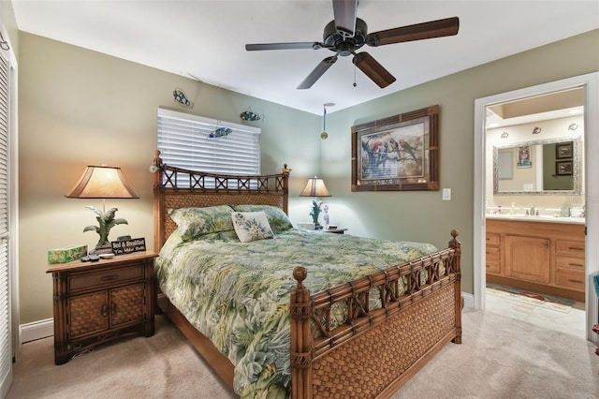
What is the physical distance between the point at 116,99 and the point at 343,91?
2665 millimetres

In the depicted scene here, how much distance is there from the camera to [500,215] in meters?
3.95

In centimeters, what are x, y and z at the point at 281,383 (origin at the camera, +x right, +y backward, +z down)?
(-8, -117, 78)

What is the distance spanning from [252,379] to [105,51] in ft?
10.7

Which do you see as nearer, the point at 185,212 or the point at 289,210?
the point at 185,212

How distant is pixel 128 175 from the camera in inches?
115

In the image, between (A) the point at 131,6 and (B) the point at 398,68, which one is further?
(B) the point at 398,68

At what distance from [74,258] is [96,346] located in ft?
2.44

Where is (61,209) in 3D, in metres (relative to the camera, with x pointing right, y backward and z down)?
(-2.22, -2.56, 0.09)

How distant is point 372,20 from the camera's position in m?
2.22

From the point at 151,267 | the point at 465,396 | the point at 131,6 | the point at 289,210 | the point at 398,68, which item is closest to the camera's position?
the point at 465,396

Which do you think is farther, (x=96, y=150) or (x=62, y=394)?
(x=96, y=150)

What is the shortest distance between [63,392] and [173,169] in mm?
2060

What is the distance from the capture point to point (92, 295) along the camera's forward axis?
2.17m

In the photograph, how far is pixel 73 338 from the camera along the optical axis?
207cm

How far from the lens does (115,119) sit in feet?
9.29

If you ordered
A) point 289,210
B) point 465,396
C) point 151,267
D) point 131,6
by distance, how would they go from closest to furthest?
point 465,396, point 131,6, point 151,267, point 289,210

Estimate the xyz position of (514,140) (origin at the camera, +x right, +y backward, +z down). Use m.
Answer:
(3.34, -4.27, -0.92)

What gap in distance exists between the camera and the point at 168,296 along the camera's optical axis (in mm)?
2406

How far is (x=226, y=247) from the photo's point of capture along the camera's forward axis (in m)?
2.36

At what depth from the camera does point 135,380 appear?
183cm

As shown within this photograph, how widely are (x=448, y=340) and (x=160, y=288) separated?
261 centimetres

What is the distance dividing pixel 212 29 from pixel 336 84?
1652mm
